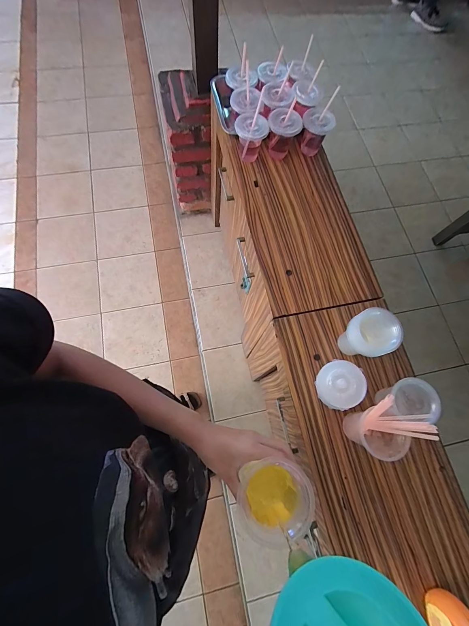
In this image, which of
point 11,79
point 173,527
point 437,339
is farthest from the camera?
point 11,79

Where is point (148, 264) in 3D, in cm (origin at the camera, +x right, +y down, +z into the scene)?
(-44.6, -25.2, 142.7)

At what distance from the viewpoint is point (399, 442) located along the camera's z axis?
49.5 centimetres

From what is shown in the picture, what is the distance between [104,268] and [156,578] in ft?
4.49

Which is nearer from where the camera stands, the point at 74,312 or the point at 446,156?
the point at 74,312

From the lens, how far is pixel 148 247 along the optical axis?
1.44m

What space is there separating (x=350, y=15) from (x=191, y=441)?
2.74 meters

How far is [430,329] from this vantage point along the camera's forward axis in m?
1.30

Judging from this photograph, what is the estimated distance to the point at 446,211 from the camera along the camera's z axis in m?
1.47

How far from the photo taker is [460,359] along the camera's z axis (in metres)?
1.26

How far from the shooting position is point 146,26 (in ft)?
5.48

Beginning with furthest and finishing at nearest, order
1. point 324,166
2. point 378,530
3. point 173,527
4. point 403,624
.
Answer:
point 324,166
point 378,530
point 173,527
point 403,624

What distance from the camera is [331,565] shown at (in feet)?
0.76

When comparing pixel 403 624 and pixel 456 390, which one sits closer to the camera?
pixel 403 624

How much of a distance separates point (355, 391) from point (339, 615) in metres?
0.40

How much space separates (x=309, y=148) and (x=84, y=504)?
3.070 ft

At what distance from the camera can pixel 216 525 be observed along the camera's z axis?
109.7 cm

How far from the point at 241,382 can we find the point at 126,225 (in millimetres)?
988

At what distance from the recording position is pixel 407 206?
151.6 cm

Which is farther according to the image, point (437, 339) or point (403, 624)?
point (437, 339)

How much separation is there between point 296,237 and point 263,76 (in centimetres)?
47.0

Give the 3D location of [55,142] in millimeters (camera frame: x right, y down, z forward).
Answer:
(-981, -934, 1516)

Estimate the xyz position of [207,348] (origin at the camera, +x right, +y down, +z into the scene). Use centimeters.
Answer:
(-11.7, 15.5, 122.3)
